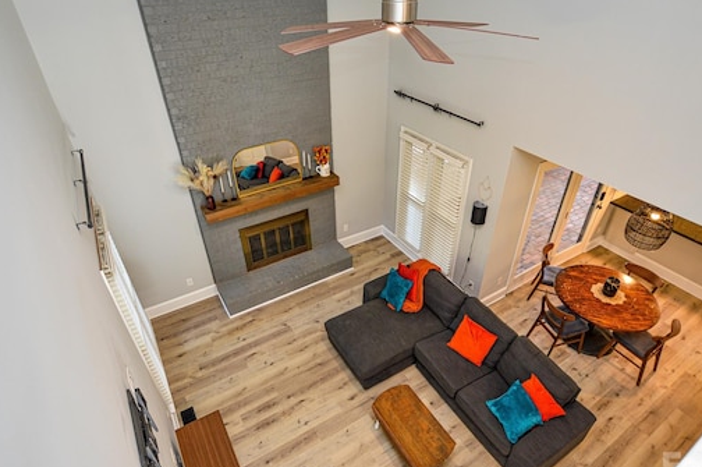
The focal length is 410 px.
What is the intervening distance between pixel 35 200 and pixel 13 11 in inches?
106

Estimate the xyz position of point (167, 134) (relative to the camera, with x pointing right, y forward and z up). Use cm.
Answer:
(-219, 500, 119)

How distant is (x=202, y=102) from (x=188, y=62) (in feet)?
1.52

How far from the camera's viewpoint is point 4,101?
2218 mm

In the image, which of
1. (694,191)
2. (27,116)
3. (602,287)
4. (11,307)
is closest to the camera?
(11,307)

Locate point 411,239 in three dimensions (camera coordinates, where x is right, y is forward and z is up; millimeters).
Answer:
(1039, 6952, -97)

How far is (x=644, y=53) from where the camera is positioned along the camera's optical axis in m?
3.23

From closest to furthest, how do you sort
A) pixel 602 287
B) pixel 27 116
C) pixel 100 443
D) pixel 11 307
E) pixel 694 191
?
pixel 11 307, pixel 100 443, pixel 27 116, pixel 694 191, pixel 602 287

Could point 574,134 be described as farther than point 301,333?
No

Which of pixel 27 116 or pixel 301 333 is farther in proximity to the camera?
pixel 301 333

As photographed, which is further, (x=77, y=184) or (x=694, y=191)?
(x=77, y=184)

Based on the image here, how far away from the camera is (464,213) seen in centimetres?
560

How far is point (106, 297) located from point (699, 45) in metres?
4.81

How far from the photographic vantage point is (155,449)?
2674mm

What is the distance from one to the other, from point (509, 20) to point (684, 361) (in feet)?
15.7

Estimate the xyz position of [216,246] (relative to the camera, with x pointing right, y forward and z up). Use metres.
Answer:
(-1.92, 5.92, -0.18)

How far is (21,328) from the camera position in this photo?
1.23 metres

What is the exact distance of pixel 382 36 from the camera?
5.83 meters

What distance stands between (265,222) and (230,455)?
335 cm

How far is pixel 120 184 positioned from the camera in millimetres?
4943

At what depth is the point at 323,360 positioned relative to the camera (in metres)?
5.31

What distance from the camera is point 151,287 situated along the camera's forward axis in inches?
228

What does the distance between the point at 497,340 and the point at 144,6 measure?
17.1 ft
